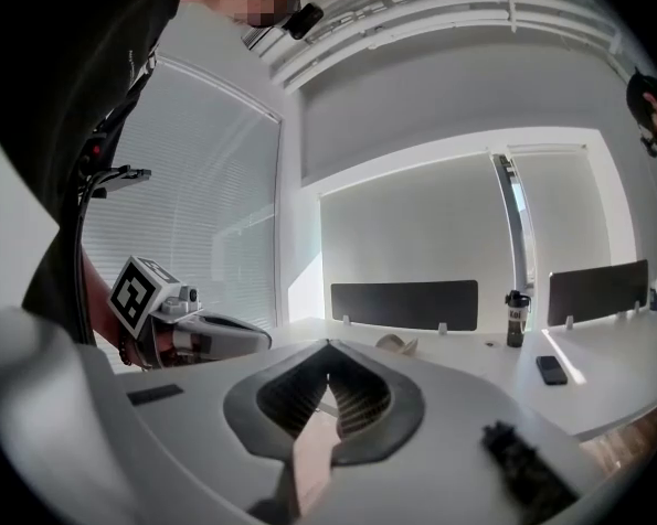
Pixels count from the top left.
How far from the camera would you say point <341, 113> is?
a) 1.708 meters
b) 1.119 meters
b) 1.119 meters
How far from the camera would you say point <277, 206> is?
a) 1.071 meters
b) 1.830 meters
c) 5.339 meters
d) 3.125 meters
a) 1.071 meters
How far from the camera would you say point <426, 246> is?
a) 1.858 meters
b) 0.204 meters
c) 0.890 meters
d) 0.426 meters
c) 0.890 meters
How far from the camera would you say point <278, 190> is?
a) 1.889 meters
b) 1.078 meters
b) 1.078 meters
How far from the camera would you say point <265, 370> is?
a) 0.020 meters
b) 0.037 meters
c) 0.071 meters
c) 0.071 meters
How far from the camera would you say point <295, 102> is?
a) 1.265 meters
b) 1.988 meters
a) 1.265 meters
